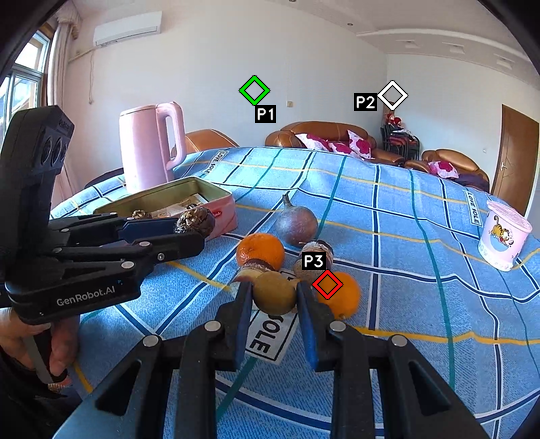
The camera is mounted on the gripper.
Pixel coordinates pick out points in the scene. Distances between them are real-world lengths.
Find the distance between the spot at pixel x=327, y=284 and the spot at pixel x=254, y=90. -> About 269.7 centimeters
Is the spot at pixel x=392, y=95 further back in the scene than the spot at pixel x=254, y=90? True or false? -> True
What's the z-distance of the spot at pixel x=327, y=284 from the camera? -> About 15.4 centimeters
